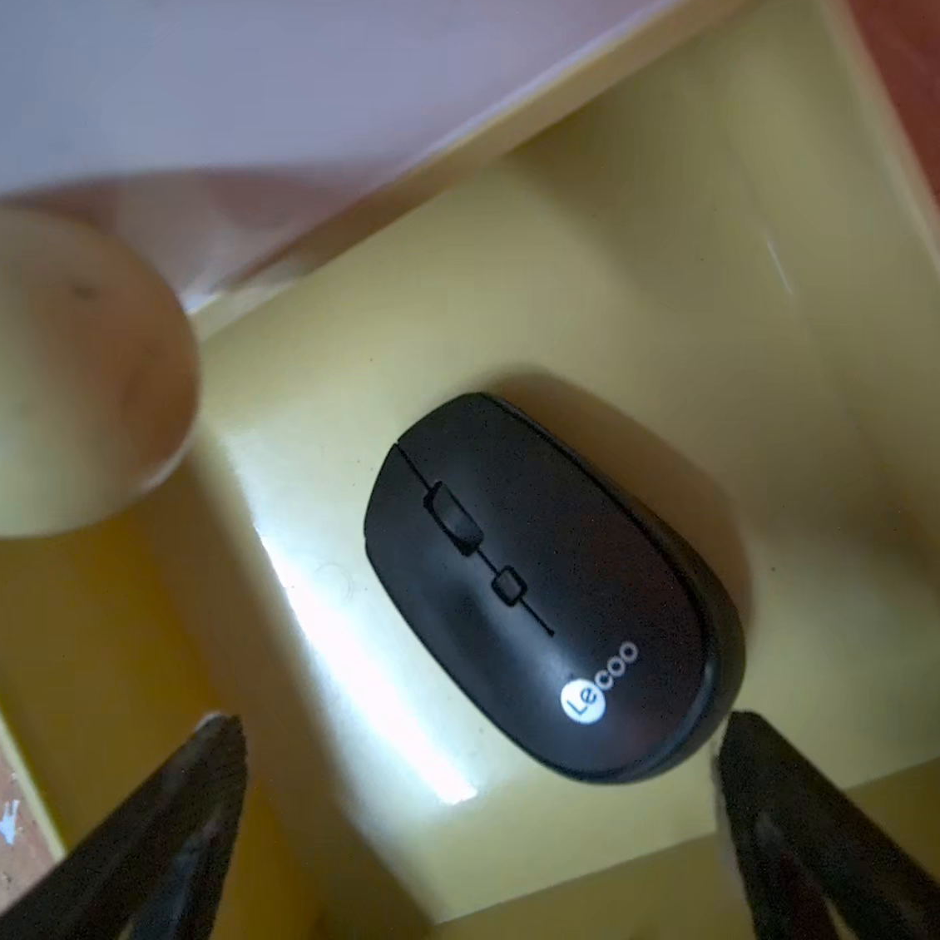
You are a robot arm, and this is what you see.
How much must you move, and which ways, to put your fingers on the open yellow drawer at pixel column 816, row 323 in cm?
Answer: 7.7 cm right; 5.1 cm up; 6.7 cm forward
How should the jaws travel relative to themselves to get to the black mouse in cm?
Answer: 1.2 cm right; 0.4 cm up; 3.3 cm forward
